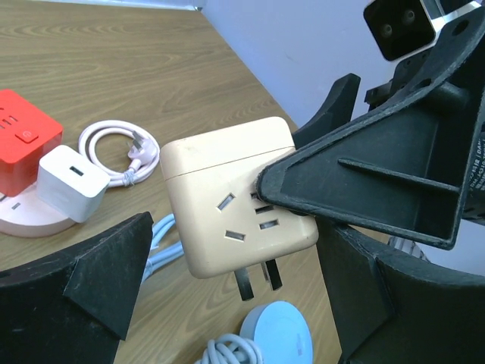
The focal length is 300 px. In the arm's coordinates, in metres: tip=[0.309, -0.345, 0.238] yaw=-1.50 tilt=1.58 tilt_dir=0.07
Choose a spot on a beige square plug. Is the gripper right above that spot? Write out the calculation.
Beige square plug: at (231, 231)
Where the gripper would land: (232, 218)
Offset right in the image ~ -0.011 m
Offset up in the image ~ -0.020 m
Image right, in the arm's axes = (cos(yaw), sin(yaw)) = (cos(-1.50), sin(-1.50)) = (0.071, -0.997)
Image up, in the arm's axes = (-sin(yaw), cos(yaw)) = (0.997, 0.071)
Move = offset right * image right + offset up * image up = -0.011 * (0.071, -0.997) + (-0.020) * (0.997, 0.071) = (-0.021, 0.010) m
New position = tip + move = (0.309, -0.345) + (-0.021, 0.010) = (0.288, -0.335) m
Length of the move = sqrt((-0.021)**2 + 0.010**2) = 0.023 m
Lined up (within 0.02 m)? 0.023 >= 0.02, so no
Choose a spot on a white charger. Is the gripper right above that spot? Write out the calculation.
White charger: at (71, 183)
Where the gripper would land: (232, 218)
Offset right in the image ~ -0.085 m
Offset up in the image ~ 0.081 m
Image right, in the arm's axes = (cos(yaw), sin(yaw)) = (cos(-1.50), sin(-1.50)) = (0.071, -0.997)
Image up, in the arm's axes = (-sin(yaw), cos(yaw)) = (0.997, 0.071)
Move = offset right * image right + offset up * image up = -0.085 * (0.071, -0.997) + 0.081 * (0.997, 0.071) = (0.075, 0.090) m
New position = tip + move = (0.309, -0.345) + (0.075, 0.090) = (0.384, -0.255) m
Length of the move = sqrt(0.075**2 + 0.090**2) = 0.117 m
Lined up (within 0.02 m)? 0.117 >= 0.02, so no
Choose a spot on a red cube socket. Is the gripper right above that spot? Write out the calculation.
Red cube socket: at (31, 133)
Where the gripper would land: (232, 218)
Offset right in the image ~ -0.129 m
Offset up in the image ~ 0.113 m
Image right, in the arm's axes = (cos(yaw), sin(yaw)) = (cos(-1.50), sin(-1.50)) = (0.071, -0.997)
Image up, in the arm's axes = (-sin(yaw), cos(yaw)) = (0.997, 0.071)
Move = offset right * image right + offset up * image up = -0.129 * (0.071, -0.997) + 0.113 * (0.997, 0.071) = (0.104, 0.137) m
New position = tip + move = (0.309, -0.345) + (0.104, 0.137) = (0.413, -0.208) m
Length of the move = sqrt(0.104**2 + 0.137**2) = 0.172 m
Lined up (within 0.02 m)? 0.172 >= 0.02, so no
